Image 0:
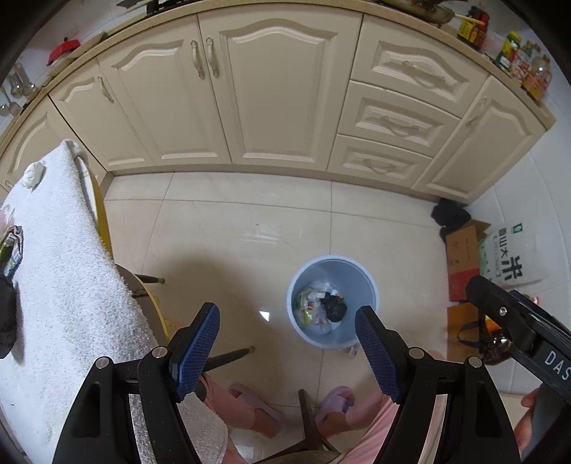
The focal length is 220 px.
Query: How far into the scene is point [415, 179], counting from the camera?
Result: Around 80.8 centimetres
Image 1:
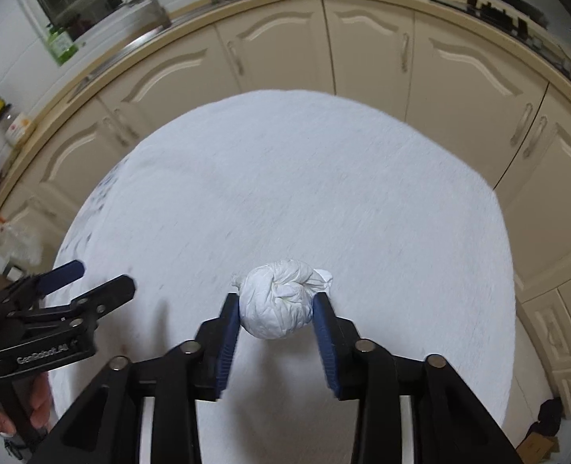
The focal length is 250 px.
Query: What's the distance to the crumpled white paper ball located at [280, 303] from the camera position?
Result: Around 11.7 centimetres
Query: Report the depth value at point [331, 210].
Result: Around 19.4 centimetres
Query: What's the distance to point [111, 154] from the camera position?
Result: Around 65.5 centimetres
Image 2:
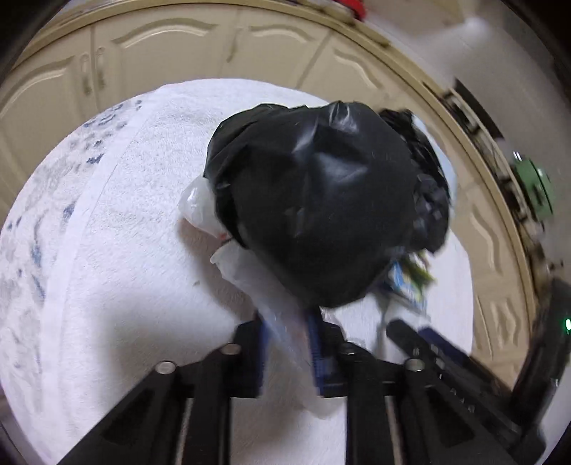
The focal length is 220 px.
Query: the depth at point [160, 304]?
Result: Around 14.7 centimetres
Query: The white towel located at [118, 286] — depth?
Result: Around 13.6 centimetres
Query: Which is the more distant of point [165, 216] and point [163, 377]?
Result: Point [165, 216]
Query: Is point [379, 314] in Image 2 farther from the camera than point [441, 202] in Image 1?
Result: Yes
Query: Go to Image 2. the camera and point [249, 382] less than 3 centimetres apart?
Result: No
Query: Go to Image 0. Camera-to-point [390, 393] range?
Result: Around 6.6 centimetres
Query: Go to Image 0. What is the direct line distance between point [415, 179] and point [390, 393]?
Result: Around 97.3 centimetres
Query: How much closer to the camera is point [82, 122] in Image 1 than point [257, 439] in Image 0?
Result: 9.6 centimetres
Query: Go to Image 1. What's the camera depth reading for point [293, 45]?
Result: Around 72.5 centimetres
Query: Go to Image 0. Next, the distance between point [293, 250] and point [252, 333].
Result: Around 34.5 centimetres
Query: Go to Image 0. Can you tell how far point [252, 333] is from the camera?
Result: Around 74.7 centimetres
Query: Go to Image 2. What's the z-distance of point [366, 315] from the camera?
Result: Around 21.3 centimetres
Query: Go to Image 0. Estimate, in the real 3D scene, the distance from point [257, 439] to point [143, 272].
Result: Around 80.9 centimetres
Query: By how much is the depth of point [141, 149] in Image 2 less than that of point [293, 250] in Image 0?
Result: 67.7 centimetres
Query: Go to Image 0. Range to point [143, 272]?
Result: Around 79.9 centimetres
